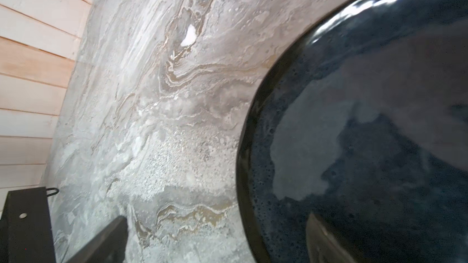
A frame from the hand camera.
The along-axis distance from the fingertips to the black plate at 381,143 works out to 1.0 centimeters.
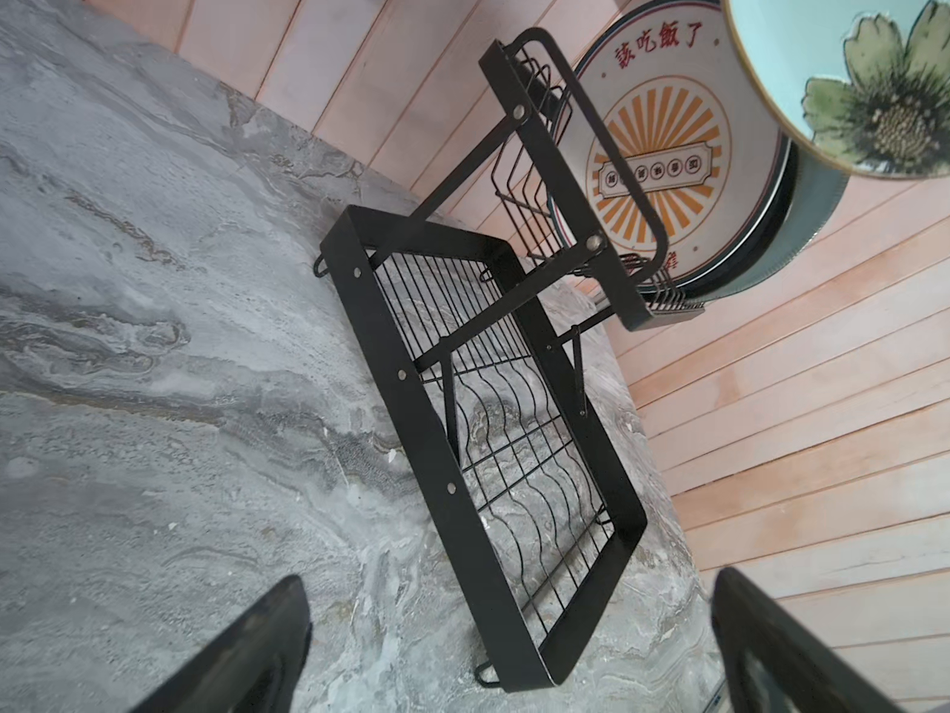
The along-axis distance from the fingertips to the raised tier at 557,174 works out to 21.7 centimeters.
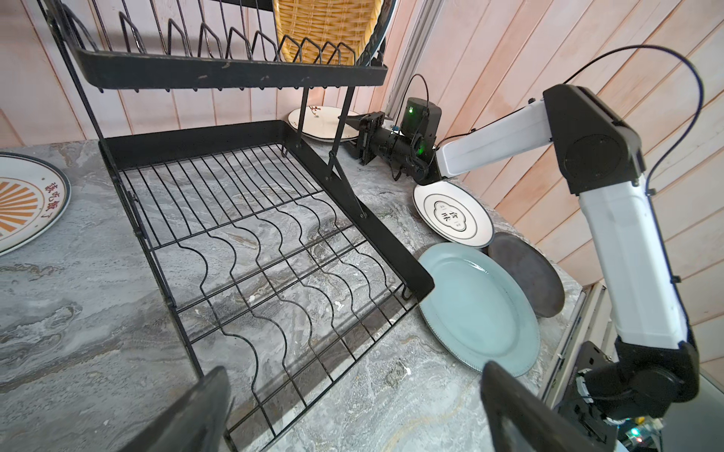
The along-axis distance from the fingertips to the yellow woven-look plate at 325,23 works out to 30.4 centimeters.
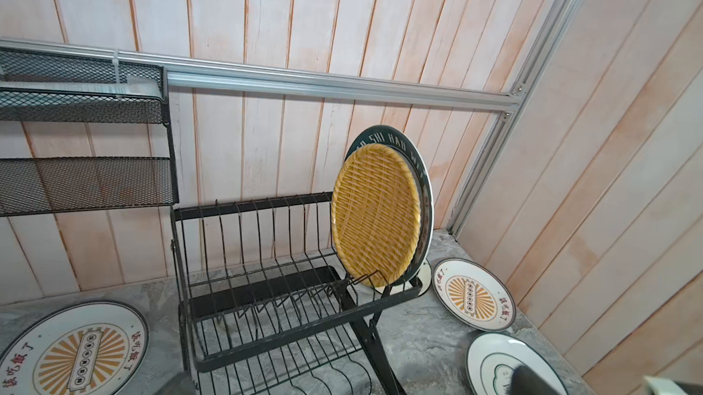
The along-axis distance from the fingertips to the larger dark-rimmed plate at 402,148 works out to 30.4 centimeters.
